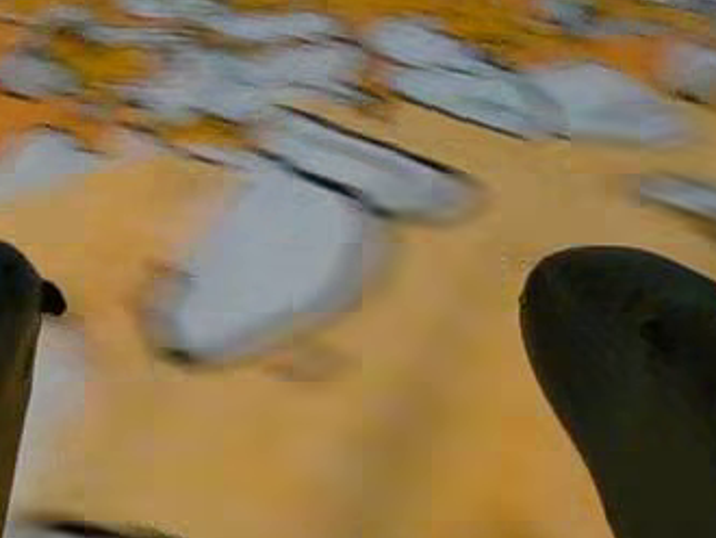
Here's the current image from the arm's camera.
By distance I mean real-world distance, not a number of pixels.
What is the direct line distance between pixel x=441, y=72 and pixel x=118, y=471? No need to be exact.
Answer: Approximately 50 cm
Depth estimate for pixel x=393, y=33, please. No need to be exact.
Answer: Approximately 79 cm
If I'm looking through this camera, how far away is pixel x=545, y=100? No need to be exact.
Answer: Approximately 66 cm
